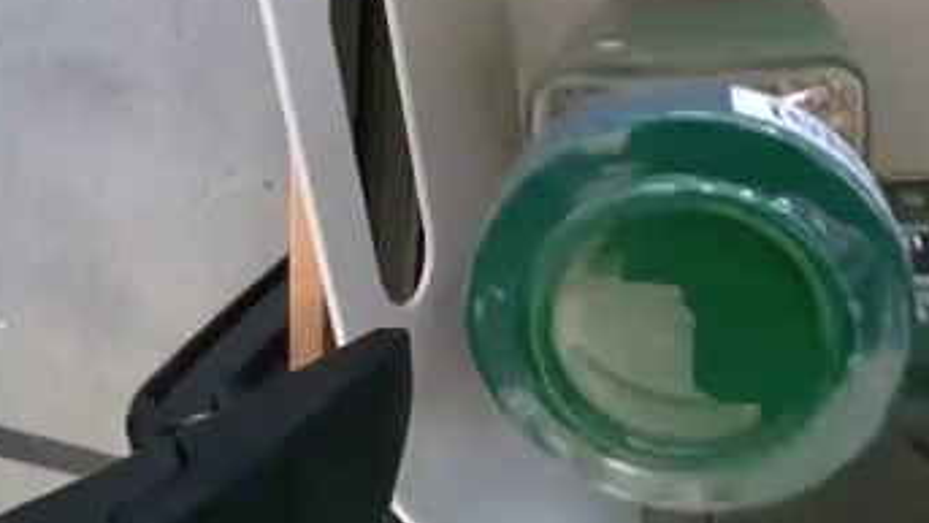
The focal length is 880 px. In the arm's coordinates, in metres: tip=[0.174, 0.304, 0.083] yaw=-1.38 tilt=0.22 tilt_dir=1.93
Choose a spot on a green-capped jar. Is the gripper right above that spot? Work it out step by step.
Green-capped jar: pixel (689, 318)
Spot straight below the gripper: (676, 370)
Offset right in the image ≈ 0.003 m
Offset up in the image ≈ 0.018 m
Image right, in the arm's axes = (cos(yaw), sin(yaw)) = (cos(-1.38), sin(-1.38)) = (0.190, -0.982)
Image up, in the arm's axes = (-sin(yaw), cos(yaw)) = (0.982, 0.190)
Move = offset right × image right + offset up × image up = 0.003 × (0.190, -0.982) + 0.018 × (0.982, 0.190) = (0.018, 0.000) m
Goal = tip + move = (0.174, 0.304) + (0.018, 0.000) = (0.192, 0.304) m
Length of the move = √(0.018² + 0.000²) = 0.018 m
Lined up (within 0.02 m)? 0.018 < 0.02, so yes
